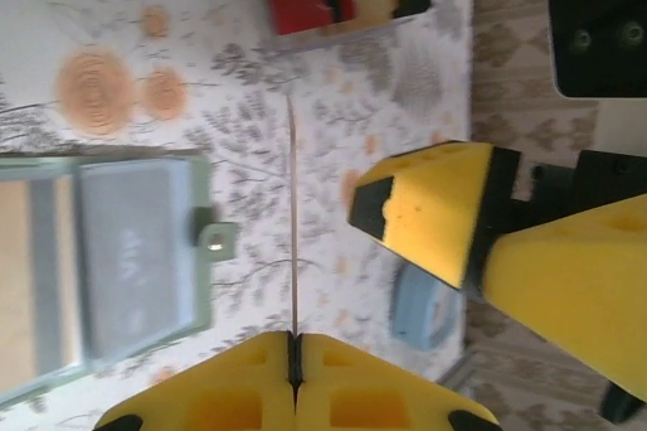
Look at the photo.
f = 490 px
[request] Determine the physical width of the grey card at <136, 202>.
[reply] About 0.059m
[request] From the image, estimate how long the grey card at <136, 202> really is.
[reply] About 0.096m
